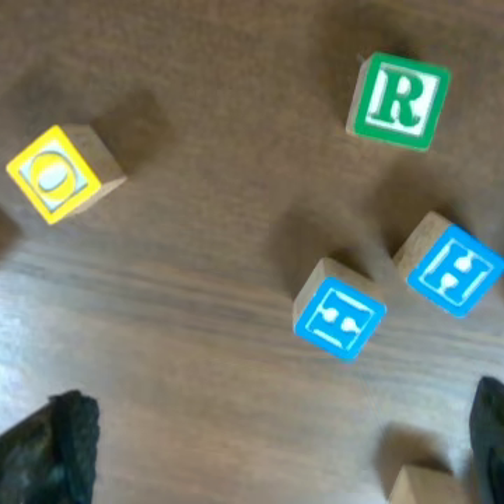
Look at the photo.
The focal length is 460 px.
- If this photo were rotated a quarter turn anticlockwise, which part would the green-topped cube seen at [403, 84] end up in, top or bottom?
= top
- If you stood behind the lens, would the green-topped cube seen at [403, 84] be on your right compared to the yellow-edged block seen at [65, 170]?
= yes
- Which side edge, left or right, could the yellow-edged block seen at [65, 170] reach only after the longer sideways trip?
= right
